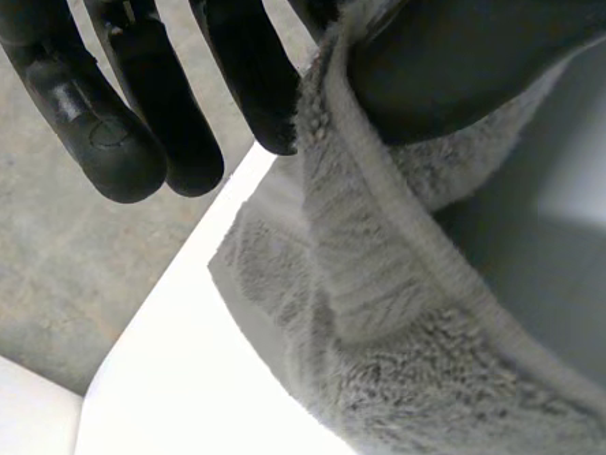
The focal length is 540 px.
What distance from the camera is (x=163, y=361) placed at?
46.5 cm

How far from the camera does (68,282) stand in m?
0.634

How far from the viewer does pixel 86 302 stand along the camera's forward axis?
64.6 centimetres

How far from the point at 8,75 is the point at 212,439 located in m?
0.479

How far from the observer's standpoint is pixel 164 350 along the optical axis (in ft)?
1.562

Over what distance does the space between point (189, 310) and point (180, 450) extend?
0.162 m

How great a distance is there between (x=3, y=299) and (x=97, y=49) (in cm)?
31.2

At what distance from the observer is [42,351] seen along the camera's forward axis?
640mm

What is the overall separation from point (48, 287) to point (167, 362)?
0.862ft

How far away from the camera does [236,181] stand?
24.78 inches

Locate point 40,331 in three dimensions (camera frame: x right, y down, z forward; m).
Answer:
(-0.317, 0.125, 0.635)

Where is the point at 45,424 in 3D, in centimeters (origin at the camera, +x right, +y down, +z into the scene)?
(-27.2, 20.8, 55.9)

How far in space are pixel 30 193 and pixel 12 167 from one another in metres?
0.035

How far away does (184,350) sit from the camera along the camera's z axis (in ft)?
1.422

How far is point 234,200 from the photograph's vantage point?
1.925ft

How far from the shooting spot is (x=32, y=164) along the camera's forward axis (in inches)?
23.52

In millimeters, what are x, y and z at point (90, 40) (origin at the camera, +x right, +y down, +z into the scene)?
(-241, -213, 588)

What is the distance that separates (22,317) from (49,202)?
0.467 feet
